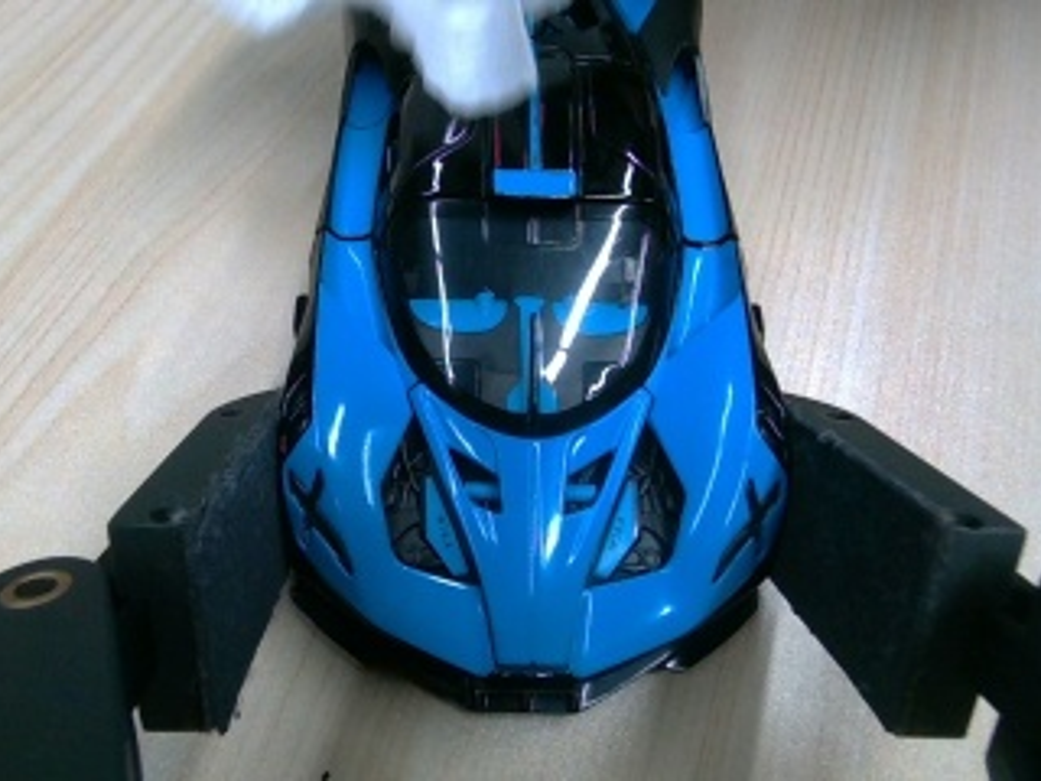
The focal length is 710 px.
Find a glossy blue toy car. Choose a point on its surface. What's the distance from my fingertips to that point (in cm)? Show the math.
Where the fingertips would meet: at (522, 437), depth ≈ 11.4 cm
Glossy blue toy car: at (531, 405), depth ≈ 8.3 cm
Ahead = object depth − fingertip depth = 8.3 − 11.4 = -3.1 cm
Right of the fingertips ≈ -0.1 cm
Down from the fingertips ≈ -0.6 cm
Total distance = √(ahead² + right² + down²) = √((-3.1)² + (-0.1)² + (-0.6)²) = 3.2 cm
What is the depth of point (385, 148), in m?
0.10
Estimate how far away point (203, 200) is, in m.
0.14
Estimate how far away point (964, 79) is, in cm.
15.6
